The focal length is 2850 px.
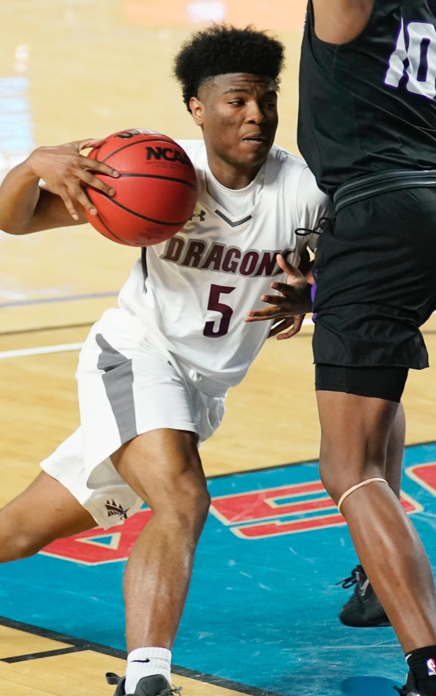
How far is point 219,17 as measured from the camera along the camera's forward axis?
3347 cm

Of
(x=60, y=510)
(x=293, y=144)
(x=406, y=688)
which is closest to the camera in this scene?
(x=406, y=688)

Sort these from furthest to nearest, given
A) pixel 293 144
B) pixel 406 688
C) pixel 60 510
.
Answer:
1. pixel 293 144
2. pixel 60 510
3. pixel 406 688

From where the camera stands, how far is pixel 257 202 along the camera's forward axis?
8.24 m

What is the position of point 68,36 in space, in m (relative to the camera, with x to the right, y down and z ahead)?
(-1.75, -3.65, 33.37)

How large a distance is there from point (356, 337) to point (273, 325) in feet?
5.24

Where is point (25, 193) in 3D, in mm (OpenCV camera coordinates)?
(-541, -435, 7994)

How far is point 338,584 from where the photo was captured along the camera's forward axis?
32.1 feet

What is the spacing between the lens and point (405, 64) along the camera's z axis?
750cm

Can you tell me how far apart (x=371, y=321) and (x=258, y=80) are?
1.01 metres

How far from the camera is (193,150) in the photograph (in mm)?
8555

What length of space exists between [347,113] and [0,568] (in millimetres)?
3324

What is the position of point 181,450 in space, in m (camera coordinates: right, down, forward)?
(-0.10, 0.28, 7.81)

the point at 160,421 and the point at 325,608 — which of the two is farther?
the point at 325,608

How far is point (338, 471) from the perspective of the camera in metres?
7.51

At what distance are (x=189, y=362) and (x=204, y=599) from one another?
1520 mm

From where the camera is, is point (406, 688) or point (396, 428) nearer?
point (406, 688)

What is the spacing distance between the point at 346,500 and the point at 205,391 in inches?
42.7

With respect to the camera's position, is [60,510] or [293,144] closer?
[60,510]

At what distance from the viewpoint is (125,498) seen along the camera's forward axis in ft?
27.6

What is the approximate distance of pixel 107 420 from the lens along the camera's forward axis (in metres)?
8.05

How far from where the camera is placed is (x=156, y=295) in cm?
842

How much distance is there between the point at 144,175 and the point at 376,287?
824mm
